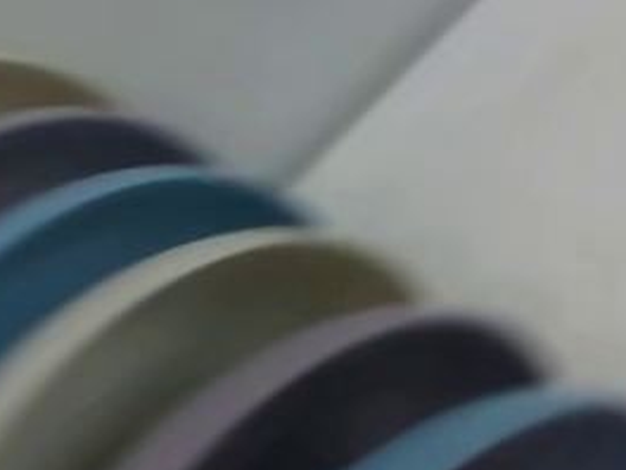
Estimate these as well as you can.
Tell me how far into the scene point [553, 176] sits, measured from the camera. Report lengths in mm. 532 millimeters
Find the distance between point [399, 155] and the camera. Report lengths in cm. 54.6 centimeters
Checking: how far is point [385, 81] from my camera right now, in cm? 55.8 centimeters
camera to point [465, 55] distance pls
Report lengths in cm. 56.8 centimeters
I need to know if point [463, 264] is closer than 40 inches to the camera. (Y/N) Y
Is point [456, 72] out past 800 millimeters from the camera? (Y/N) N
